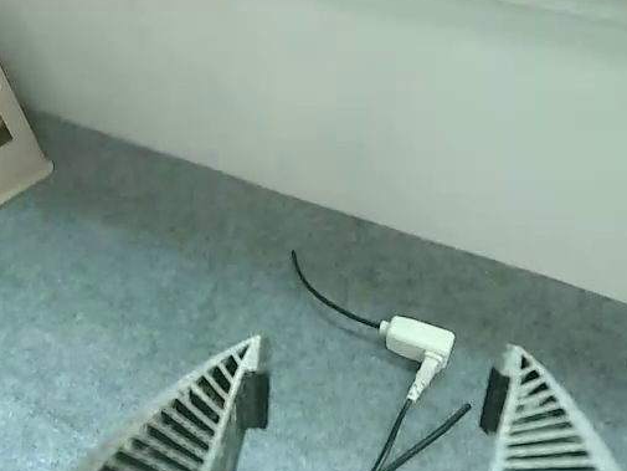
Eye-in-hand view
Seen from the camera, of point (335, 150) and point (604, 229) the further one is point (335, 150).
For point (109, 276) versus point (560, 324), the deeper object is point (109, 276).
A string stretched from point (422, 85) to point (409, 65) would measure 2cm.
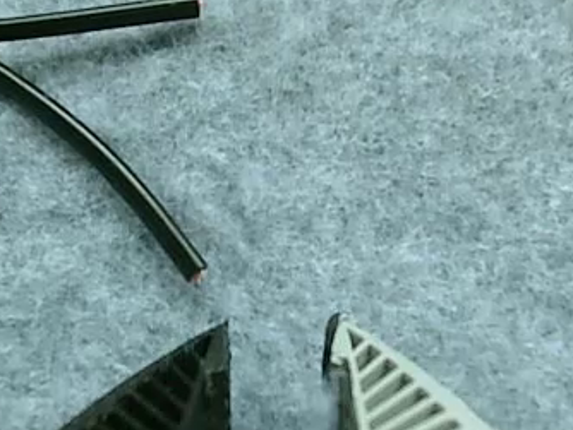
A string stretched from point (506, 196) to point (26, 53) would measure 9cm.
